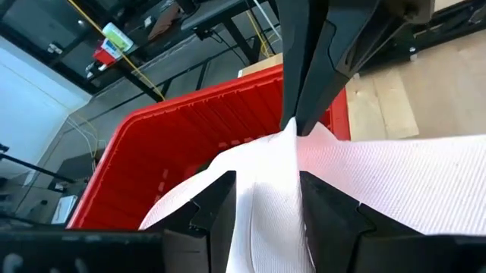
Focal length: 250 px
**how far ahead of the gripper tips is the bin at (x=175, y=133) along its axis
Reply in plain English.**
Projected onto the approach axis, the distance from the fingertips to the bin at (x=175, y=133) comes to 15.6in.

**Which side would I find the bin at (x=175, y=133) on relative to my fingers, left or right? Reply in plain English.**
Relative to the gripper, the bin at (x=175, y=133) is on the left.

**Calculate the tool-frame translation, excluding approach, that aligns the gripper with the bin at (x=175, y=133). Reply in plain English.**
In the gripper frame, pointing the fingers straight at the bin at (x=175, y=133) calls for a shift of 6.3in left and 4.4in down.

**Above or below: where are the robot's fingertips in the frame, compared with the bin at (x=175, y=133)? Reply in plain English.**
The robot's fingertips appear below the bin at (x=175, y=133) in the frame.

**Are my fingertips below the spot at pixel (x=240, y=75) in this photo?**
Yes.

